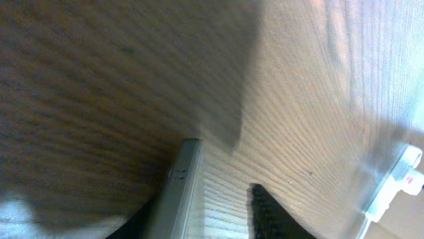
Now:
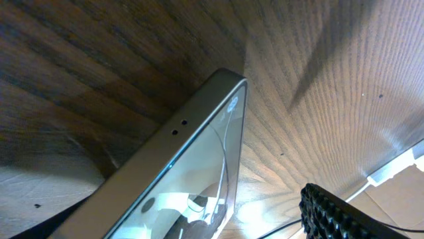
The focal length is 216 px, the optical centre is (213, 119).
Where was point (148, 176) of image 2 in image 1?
out of view
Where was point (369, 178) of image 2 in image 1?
[367, 214]
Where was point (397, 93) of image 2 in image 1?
[326, 162]
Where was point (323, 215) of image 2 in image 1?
on the gripper
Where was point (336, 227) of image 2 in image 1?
on the gripper
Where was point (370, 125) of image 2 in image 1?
[321, 189]
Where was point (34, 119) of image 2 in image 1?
out of view
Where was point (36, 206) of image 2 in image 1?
out of view
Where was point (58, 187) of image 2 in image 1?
out of view
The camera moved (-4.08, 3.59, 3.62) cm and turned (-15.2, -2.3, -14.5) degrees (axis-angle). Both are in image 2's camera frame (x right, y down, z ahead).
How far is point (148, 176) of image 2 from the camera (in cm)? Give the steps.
Match in image 1: out of view, so can't triangulate
Depth: about 5.9 cm
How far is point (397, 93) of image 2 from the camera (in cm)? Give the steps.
Match in image 1: (326, 162)
Lens distortion: small
With the camera's turn undone = (326, 162) rotated by (15.2, 2.3, 14.5) degrees = (326, 133)
Shift in x = 326 - 397 = -71 px
Pixels from centre = 326 - 213 = 113 px
Depth = (focal length * move right - pixels from centre * move ahead) / shift = (216 * (-4.08) - 113 * 3.62) / (-71) = (-881.28 - 409.06) / (-71) = -1290.34 / (-71) = 18.2 cm
